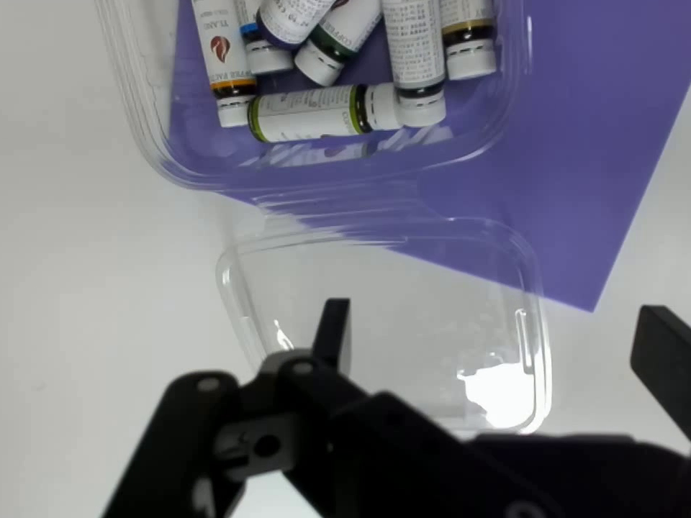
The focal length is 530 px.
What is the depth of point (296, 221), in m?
0.312
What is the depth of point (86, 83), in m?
0.328
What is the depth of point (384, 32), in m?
0.258
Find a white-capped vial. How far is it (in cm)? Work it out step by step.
Position in the image: (424, 69)
Edges: (391, 64), (444, 59)
Apparent size = sqrt((444 - 391)**2 + (64 - 59)**2) = 53 px
True size ~ 2.3 cm
Depth = focal length * true size / apparent size = 530 * 2.3 / 53 = 23.0 cm
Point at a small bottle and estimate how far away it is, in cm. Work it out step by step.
Position in the image: (347, 110)
Edges: (322, 88), (326, 136)
Apparent size = sqrt((326 - 322)**2 + (136 - 88)**2) = 48 px
True size ~ 2.3 cm
Depth = focal length * true size / apparent size = 530 * 2.3 / 48 = 25.4 cm
